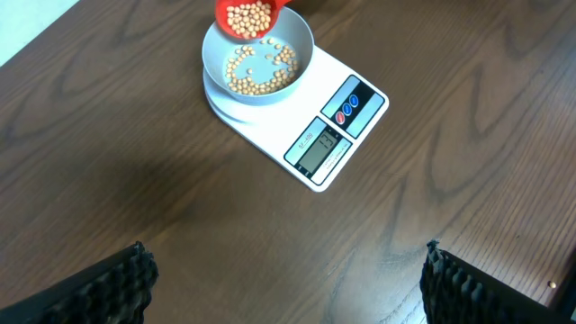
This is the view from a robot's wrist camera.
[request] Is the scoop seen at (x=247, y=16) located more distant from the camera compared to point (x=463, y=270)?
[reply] yes
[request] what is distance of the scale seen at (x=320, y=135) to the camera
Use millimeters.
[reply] About 347 millimeters.
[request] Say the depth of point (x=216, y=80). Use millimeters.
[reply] Depth: 302 millimeters.
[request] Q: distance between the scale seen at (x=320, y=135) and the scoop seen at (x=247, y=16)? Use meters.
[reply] 0.154 meters or so.
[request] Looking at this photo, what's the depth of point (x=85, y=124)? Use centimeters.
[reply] Estimated at 37.9 centimeters.
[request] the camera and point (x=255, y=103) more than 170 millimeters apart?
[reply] yes
